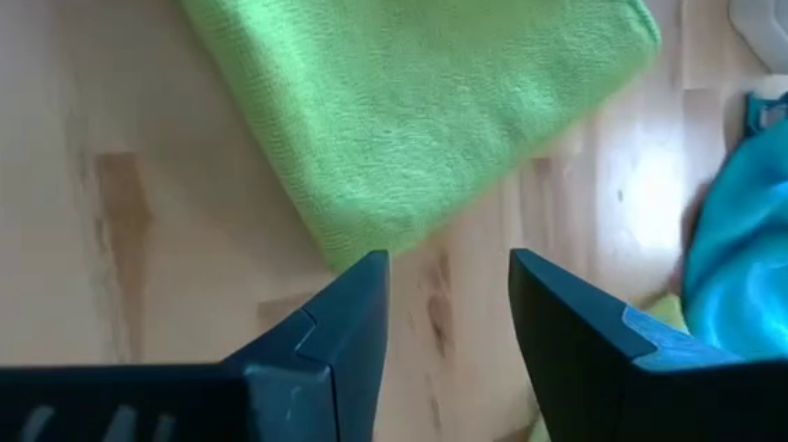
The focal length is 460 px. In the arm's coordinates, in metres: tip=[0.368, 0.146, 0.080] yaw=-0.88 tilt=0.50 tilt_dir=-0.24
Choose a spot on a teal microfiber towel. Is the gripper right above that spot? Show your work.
Teal microfiber towel: pixel (770, 254)
Spot straight below the gripper: (363, 228)
Gap right in the image ≈ 0.282 m
Gap up in the image ≈ -0.036 m
Image right, in the arm's axes = (cos(yaw), sin(yaw)) = (cos(-0.88), sin(-0.88)) = (0.637, -0.771)
Image up, in the arm's axes = (-sin(yaw), cos(yaw)) = (0.771, 0.637)
Move = gap right × image right + gap up × image up = 0.282 × (0.637, -0.771) + (-0.036) × (0.771, 0.637) = (0.152, -0.240) m
New position = tip + move = (0.368, 0.146) + (0.152, -0.240) = (0.520, -0.094) m
Length of the move = √(0.152² + (-0.240)²) = 0.284 m
Lined up (within 0.02 m)? 0.284 ≥ 0.02, so no
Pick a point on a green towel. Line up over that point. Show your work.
Green towel: pixel (417, 51)
Spot straight below the gripper: (363, 228)
Gap right in the image ≈ 0.028 m
Gap up in the image ≈ 0.072 m
Image right, in the arm's axes = (cos(yaw), sin(yaw)) = (cos(-0.88), sin(-0.88)) = (0.637, -0.771)
Image up, in the arm's axes = (-sin(yaw), cos(yaw)) = (0.771, 0.637)
Move = gap right × image right + gap up × image up = 0.028 × (0.637, -0.771) + 0.072 × (0.771, 0.637) = (0.073, 0.024) m
New position = tip + move = (0.368, 0.146) + (0.073, 0.024) = (0.441, 0.170) m
Length of the move = √(0.073² + 0.024²) = 0.077 m
Lined up to begin with (within 0.02 m)? 0.077 ≥ 0.02, so no
